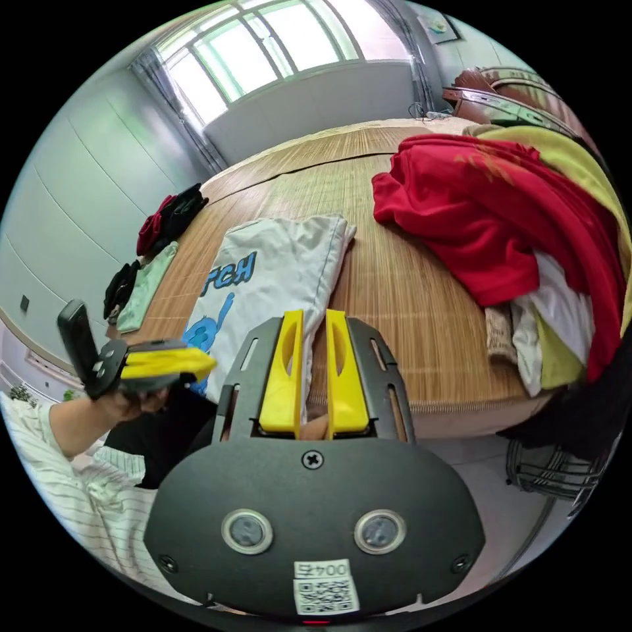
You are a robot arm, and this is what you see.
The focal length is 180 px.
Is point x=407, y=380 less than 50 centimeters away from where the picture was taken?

Yep.

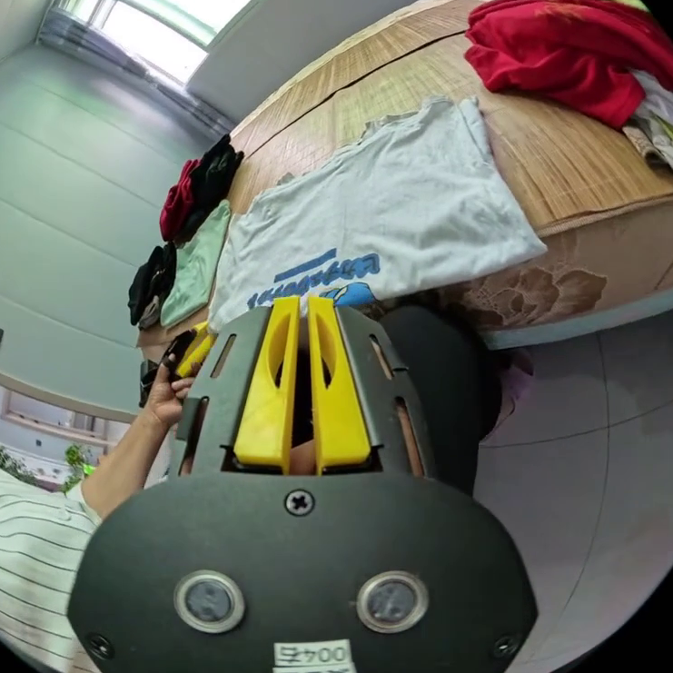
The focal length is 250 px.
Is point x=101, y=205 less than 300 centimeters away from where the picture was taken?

Yep.

